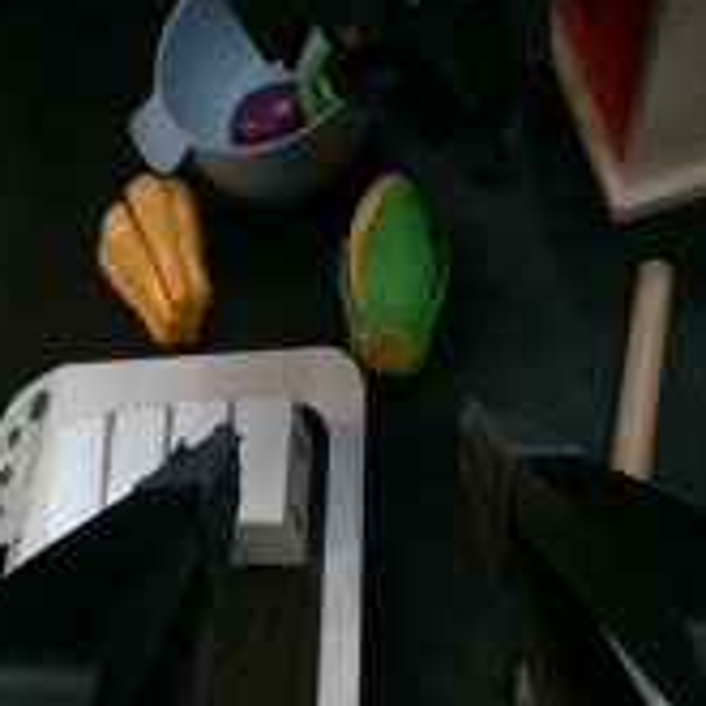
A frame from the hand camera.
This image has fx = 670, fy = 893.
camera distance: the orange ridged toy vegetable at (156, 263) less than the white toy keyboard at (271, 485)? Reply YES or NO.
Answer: NO
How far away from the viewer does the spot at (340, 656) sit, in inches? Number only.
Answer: 8.5
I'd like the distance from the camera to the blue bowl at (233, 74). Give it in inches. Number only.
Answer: 12.9
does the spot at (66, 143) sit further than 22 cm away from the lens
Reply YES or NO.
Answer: YES
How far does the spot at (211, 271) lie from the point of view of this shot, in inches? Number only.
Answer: 11.7
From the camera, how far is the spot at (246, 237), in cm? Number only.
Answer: 30.2
